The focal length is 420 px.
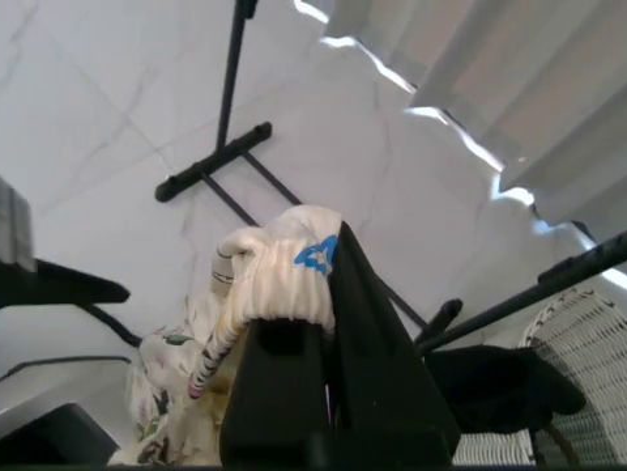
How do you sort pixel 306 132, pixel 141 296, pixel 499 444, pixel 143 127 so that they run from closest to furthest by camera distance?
pixel 499 444
pixel 141 296
pixel 143 127
pixel 306 132

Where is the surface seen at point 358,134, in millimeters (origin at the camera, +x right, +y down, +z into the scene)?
(138, -318, 1346)

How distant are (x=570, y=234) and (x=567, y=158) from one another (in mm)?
274

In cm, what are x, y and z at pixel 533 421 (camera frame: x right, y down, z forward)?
(25.8, 22.0, 51.7)

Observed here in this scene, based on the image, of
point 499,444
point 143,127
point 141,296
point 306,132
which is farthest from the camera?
point 306,132

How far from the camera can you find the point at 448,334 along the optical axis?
902 millimetres

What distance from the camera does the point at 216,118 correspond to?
120.8 centimetres

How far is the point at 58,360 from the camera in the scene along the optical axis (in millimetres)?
604

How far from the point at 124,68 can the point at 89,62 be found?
0.10 metres

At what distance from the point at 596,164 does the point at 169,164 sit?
1.16m

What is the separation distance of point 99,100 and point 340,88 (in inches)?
29.68

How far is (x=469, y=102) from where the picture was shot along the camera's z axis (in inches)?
55.77

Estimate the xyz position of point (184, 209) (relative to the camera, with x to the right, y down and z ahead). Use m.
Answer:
(-0.327, -0.064, 1.043)

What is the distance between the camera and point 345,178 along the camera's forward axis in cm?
124.8

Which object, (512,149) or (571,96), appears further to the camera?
(512,149)

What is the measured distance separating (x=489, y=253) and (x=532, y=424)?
817 mm

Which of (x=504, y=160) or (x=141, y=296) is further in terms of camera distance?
(x=504, y=160)

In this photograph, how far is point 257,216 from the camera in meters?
1.10

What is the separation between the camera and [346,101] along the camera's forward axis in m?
1.40

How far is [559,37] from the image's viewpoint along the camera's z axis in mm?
1136

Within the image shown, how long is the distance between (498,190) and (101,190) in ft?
3.90

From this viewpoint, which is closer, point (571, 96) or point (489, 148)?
point (571, 96)

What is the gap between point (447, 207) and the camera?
1.31 meters
